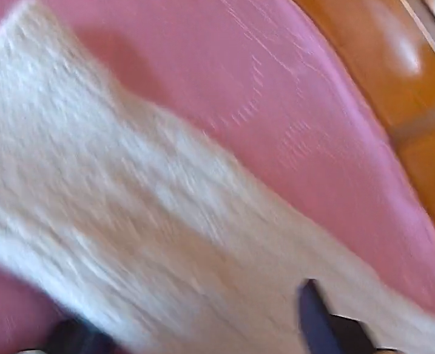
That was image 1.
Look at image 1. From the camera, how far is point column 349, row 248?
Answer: 24.7 centimeters
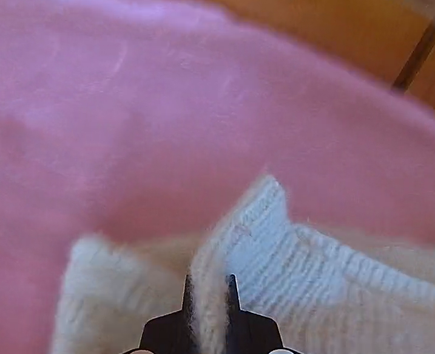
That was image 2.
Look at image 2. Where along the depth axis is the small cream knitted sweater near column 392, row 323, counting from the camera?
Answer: 16.1 centimeters
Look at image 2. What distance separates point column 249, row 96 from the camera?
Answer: 28.8 centimeters
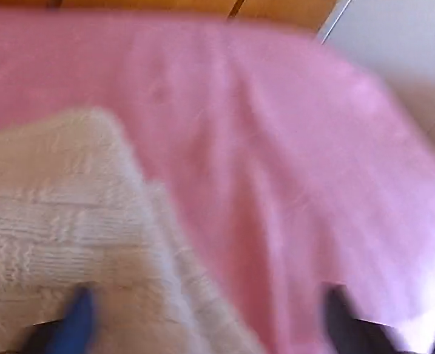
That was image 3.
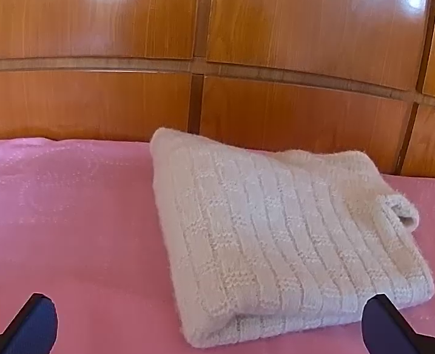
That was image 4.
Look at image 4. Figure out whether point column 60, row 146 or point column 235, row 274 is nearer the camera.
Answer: Point column 235, row 274
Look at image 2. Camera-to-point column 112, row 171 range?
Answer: 19.9 centimeters
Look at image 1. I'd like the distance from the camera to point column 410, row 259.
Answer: 32.6 centimeters
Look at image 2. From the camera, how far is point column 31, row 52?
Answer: 25.2 centimeters
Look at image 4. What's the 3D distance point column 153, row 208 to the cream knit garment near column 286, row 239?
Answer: 17.5 centimeters
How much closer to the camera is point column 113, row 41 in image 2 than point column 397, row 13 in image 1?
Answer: 10.1 centimeters
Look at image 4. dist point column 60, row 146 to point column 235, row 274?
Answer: 39.7 centimeters
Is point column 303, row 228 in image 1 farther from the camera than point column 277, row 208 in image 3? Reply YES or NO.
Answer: NO
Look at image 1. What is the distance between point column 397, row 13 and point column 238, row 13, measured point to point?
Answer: 24.4 centimeters
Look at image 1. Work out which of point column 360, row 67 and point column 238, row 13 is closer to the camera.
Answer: Point column 238, row 13
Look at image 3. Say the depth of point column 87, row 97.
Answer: 31.2 centimeters
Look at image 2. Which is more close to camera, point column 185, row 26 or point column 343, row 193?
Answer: Point column 343, row 193
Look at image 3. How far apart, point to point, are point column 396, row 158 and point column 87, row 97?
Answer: 48.3 centimeters
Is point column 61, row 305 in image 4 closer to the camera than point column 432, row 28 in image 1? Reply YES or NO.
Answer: YES
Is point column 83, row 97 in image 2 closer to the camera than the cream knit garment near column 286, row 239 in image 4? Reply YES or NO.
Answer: YES
